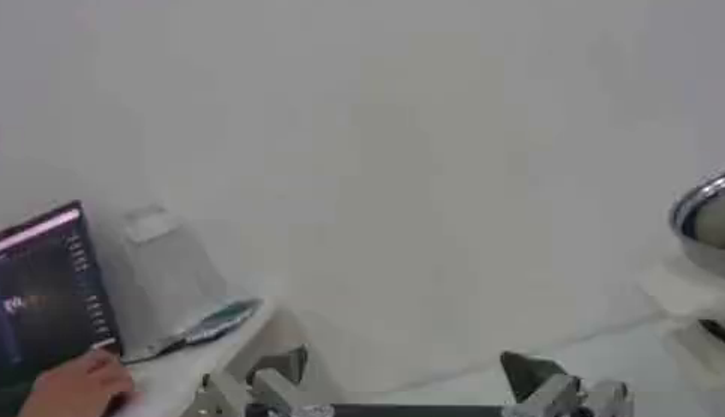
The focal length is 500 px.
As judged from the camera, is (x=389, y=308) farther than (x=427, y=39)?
Yes

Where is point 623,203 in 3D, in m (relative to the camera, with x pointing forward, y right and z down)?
(0.639, 0.345, -0.007)

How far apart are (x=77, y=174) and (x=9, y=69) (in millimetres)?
183

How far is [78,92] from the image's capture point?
770 mm

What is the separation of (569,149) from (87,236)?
0.717m

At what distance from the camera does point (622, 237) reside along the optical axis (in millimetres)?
647

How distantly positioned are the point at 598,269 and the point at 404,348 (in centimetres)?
30.0

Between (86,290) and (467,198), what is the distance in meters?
0.597

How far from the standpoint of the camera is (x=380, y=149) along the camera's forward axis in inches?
27.20

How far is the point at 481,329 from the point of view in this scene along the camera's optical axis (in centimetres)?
70.9

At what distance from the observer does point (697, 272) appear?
339 mm

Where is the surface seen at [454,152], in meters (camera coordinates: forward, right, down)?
(0.671, 0.125, -0.075)

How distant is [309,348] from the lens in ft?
2.540

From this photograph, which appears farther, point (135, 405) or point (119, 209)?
point (119, 209)

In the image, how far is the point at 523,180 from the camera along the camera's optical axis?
2.164ft

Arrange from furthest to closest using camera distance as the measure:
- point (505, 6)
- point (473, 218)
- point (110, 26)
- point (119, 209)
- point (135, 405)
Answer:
point (119, 209)
point (110, 26)
point (473, 218)
point (505, 6)
point (135, 405)

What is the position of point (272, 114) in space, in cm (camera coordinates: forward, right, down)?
(71.3, -12.6, -13.1)

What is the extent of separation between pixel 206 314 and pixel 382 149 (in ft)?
1.226

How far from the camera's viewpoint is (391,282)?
725 millimetres

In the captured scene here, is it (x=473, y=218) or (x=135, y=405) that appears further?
(x=473, y=218)

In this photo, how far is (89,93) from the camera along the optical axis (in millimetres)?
767

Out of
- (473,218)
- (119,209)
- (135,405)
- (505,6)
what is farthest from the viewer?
(119,209)

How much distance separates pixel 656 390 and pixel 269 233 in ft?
1.782
